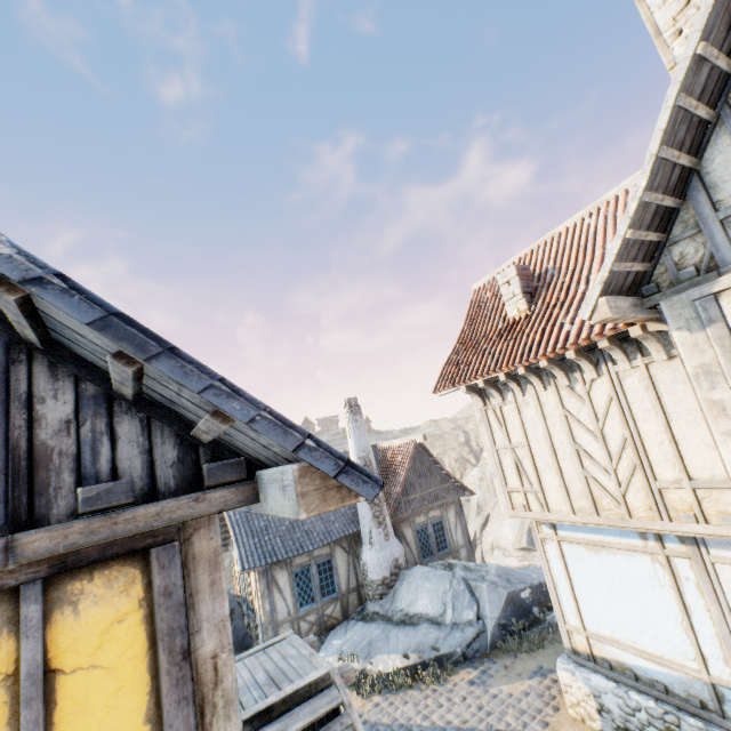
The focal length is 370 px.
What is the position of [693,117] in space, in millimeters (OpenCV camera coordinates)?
(3348, -2533, 3727)

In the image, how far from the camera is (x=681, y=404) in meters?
5.12

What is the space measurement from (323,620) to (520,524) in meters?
28.8

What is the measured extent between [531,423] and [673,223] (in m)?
4.14

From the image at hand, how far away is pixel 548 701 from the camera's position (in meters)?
7.92

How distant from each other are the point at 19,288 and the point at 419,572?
14.0m

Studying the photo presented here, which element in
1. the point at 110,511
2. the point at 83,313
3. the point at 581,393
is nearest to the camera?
the point at 83,313

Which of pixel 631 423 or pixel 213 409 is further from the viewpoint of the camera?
pixel 631 423

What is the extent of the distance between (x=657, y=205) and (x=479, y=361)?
4454 millimetres

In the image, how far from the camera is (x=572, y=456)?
6.59m

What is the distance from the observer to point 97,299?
58.1 inches

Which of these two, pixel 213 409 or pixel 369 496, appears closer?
pixel 213 409

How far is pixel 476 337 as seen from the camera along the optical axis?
900cm

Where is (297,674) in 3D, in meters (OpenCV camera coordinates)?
(-1.02, 4.63, 5.48)

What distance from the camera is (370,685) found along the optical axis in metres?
9.50

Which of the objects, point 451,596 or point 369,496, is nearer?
point 369,496

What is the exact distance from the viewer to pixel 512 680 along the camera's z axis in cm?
880

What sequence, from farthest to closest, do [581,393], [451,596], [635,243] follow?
1. [451,596]
2. [581,393]
3. [635,243]

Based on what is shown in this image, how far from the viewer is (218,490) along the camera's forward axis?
2.03m

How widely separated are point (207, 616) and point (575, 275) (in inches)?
311

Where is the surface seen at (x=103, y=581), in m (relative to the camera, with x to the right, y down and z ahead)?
(-1.37, 1.13, 1.91)

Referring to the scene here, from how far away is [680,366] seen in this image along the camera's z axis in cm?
509

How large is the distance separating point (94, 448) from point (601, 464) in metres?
6.97
